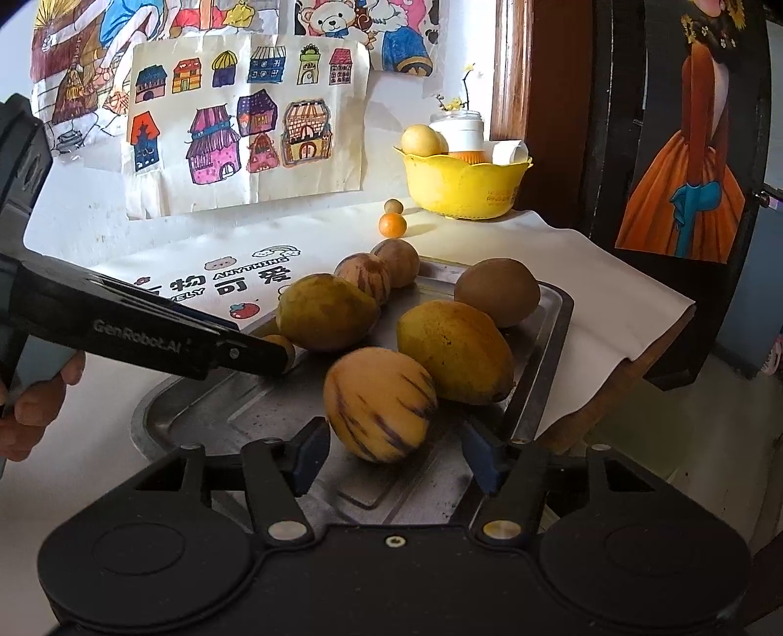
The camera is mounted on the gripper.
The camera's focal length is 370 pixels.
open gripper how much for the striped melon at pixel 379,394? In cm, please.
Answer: 4.4cm
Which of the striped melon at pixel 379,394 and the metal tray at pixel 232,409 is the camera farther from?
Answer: Looks like the metal tray.
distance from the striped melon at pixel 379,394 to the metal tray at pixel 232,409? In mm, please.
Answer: About 114mm apart.
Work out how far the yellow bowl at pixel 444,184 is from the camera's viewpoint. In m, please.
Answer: Its depth is about 0.466m.
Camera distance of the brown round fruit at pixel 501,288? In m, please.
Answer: The brown round fruit at pixel 501,288 sits about 0.247m away.
